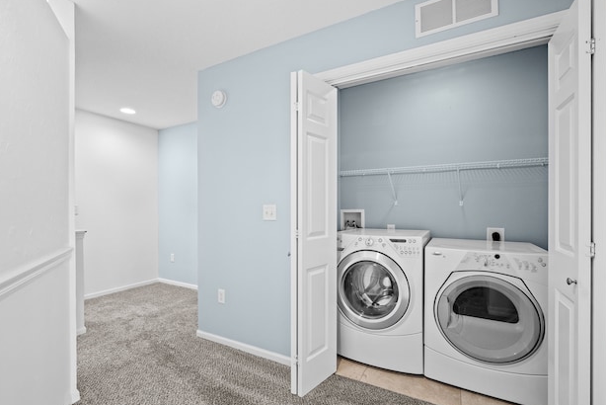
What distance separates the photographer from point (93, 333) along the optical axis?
2.98 m

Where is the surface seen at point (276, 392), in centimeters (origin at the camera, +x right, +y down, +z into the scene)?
(-17, 120, 203)

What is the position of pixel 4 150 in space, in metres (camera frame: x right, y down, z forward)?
(-1.09, -0.19, 1.17)

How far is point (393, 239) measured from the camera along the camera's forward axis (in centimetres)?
227

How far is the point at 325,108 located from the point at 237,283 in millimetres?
1588

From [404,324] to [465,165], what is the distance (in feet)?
4.55

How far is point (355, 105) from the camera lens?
320 cm

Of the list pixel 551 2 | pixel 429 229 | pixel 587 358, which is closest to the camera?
pixel 587 358

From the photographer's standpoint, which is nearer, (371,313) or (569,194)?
(569,194)

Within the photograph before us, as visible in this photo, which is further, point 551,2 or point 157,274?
point 157,274

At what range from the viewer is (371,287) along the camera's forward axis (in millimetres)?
2408

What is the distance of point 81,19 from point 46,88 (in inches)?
34.8

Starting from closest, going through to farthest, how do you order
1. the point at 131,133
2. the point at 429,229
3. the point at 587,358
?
the point at 587,358
the point at 429,229
the point at 131,133

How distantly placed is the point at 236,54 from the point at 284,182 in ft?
3.80

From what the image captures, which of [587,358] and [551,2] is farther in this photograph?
[551,2]

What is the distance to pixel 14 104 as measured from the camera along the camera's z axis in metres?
1.25

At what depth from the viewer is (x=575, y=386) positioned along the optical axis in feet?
4.40

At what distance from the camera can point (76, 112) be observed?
4050mm

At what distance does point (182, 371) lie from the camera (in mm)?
2292

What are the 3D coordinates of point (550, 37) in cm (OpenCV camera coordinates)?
(123, -83, 163)

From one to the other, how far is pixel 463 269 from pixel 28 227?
7.56 feet

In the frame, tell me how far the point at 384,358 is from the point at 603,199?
5.44 ft

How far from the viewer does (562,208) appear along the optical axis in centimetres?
152
